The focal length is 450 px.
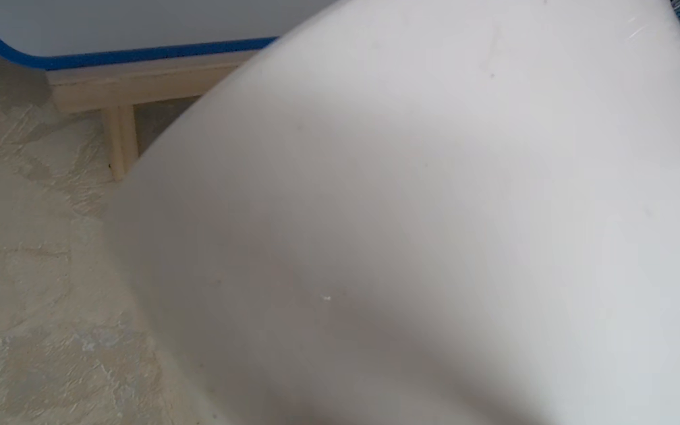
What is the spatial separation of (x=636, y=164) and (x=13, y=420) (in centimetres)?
29.9

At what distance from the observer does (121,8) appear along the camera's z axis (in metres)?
0.212

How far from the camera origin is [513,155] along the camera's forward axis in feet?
0.311

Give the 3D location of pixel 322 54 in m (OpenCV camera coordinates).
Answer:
(-0.003, -0.030, 0.096)

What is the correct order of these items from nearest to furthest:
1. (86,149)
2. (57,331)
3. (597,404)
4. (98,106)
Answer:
(597,404) → (98,106) → (57,331) → (86,149)

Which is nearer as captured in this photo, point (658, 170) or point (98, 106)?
point (658, 170)

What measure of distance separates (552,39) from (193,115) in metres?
0.082

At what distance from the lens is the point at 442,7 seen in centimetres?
9.8

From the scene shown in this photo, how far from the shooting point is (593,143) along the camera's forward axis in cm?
9.8

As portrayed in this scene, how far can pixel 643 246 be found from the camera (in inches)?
3.75

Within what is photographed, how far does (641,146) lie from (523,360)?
0.190 feet

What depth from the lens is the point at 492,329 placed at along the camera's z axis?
0.089m

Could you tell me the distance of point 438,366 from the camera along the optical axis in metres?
0.088

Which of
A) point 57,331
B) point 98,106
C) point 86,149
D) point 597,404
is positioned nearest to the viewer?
point 597,404

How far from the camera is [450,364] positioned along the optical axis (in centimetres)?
8.8

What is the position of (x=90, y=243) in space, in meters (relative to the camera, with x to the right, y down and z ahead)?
(-0.137, 0.017, 0.280)

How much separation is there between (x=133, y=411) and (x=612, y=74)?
278 mm

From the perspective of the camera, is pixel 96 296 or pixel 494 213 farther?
pixel 96 296

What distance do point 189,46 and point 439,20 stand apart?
0.173 metres

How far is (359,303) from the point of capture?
0.302ft

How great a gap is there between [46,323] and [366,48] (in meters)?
0.249

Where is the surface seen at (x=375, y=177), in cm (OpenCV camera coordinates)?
(0.8, -0.7, 9.4)

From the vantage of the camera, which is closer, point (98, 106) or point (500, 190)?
point (500, 190)
